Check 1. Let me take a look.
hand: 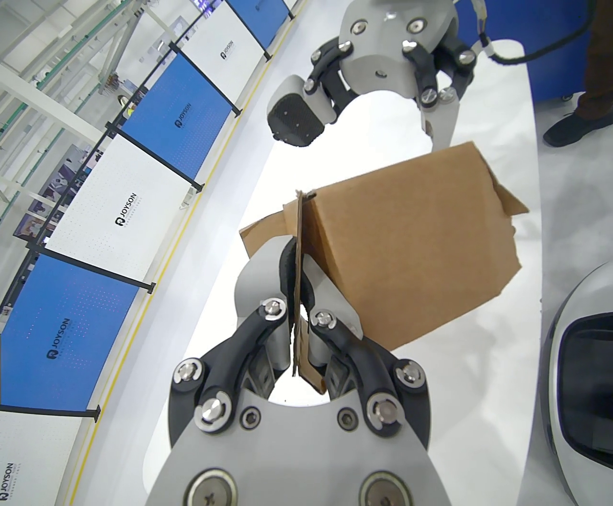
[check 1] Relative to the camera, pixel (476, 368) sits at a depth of 0.223 m.
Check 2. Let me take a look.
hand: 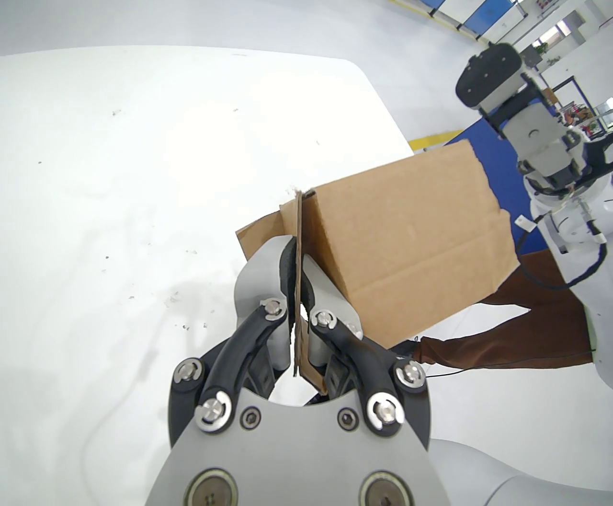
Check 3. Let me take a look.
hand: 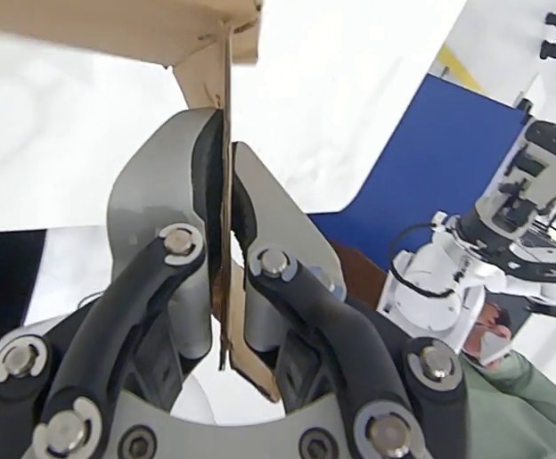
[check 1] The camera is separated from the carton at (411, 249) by 0.104 m.
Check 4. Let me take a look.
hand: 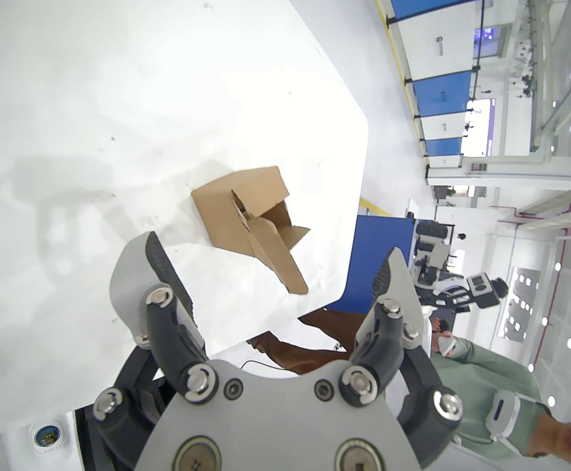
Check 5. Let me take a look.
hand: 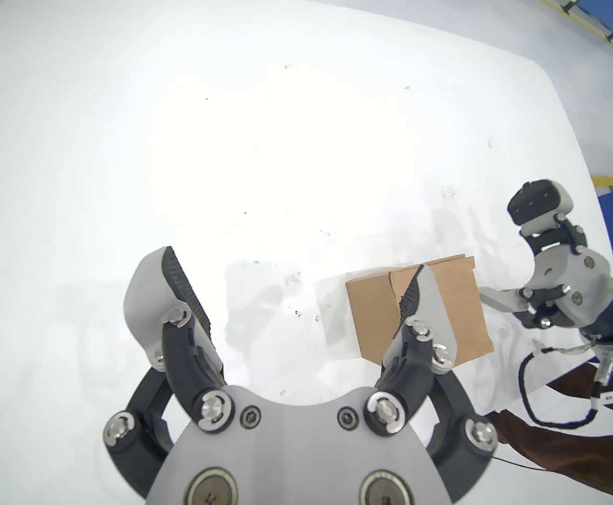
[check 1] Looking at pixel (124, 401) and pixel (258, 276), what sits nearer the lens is pixel (258, 276).
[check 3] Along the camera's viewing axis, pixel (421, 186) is 1.236 m out.
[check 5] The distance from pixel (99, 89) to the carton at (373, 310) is 0.354 m.
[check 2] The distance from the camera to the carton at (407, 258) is 0.104 m.
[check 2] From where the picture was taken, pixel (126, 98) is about 0.303 m away.
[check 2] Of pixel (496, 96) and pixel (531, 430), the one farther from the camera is pixel (531, 430).
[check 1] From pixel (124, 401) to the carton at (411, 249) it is 2.672 m.
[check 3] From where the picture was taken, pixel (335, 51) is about 0.485 m away.
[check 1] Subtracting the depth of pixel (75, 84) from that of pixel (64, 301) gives -1.254 m.
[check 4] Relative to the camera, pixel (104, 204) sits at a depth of 0.194 m.
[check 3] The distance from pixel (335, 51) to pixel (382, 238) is 0.854 m.
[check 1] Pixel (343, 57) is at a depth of 0.154 m.
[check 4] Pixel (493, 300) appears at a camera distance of 0.340 m.
